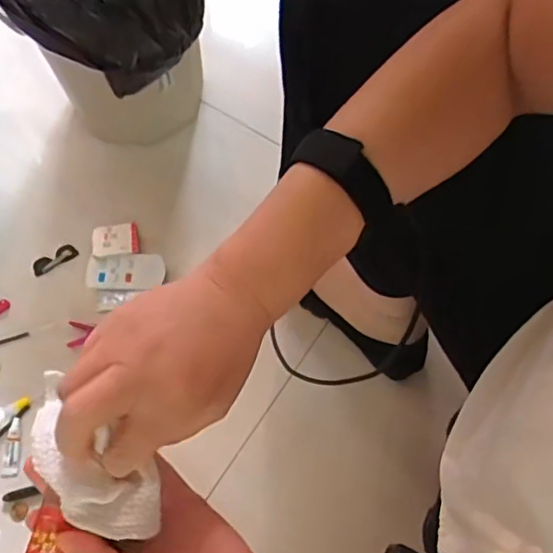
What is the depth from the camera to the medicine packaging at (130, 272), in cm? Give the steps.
Edges: (86, 272), (166, 272)
True size parallel to the image plane ≈ 10.6 cm
Size in pixels = 166 - 86 = 80 px
Focal length ≈ 600 px
Depth = focal length × true size / size in pixels = 600 × 10.6 / 80 = 79.5 cm
